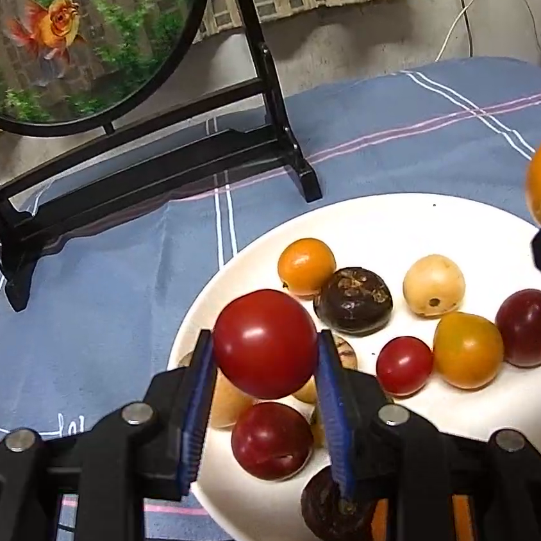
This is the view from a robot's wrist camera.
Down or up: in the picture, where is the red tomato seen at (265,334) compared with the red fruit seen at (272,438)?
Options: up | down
up
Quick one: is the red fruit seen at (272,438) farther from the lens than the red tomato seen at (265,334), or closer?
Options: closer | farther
farther
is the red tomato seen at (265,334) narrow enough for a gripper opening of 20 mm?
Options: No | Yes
No
